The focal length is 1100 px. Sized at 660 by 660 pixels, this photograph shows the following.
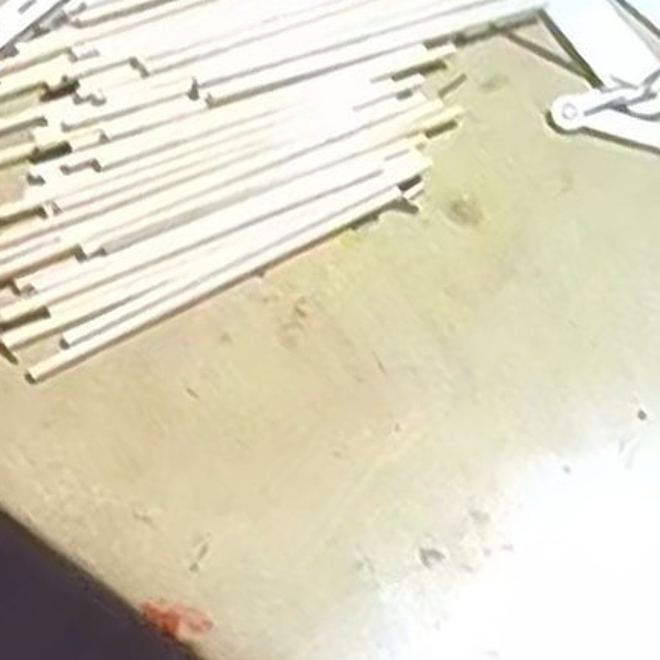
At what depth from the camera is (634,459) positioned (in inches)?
14.57

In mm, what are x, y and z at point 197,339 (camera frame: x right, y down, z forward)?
(-46, 4, 386)

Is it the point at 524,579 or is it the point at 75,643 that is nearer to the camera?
the point at 524,579

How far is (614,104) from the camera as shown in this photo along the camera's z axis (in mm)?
438

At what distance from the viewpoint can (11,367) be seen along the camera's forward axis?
37.7cm

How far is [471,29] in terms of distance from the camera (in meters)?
0.461

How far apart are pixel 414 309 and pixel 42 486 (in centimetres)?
14.3

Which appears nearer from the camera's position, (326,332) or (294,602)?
(294,602)

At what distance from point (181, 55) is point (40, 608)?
698 millimetres

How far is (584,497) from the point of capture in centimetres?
36.3

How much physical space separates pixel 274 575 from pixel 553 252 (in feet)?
0.524

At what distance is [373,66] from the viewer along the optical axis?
0.441 m

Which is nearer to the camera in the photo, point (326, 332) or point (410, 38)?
point (326, 332)

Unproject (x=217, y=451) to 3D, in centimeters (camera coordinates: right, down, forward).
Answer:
(-3.8, 4.1, 36.6)

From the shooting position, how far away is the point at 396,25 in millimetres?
453

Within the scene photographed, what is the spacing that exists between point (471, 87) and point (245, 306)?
0.136 m

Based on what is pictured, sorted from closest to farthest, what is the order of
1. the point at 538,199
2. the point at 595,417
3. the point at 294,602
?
the point at 294,602, the point at 595,417, the point at 538,199

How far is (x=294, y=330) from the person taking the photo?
0.390 m

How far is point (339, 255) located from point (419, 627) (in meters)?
0.139

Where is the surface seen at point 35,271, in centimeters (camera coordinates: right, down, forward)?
(-10.5, -2.1, 39.2)

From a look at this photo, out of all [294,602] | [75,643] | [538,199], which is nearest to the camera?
[294,602]

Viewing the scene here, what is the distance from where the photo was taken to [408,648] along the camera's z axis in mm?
336

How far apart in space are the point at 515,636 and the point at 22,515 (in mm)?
162
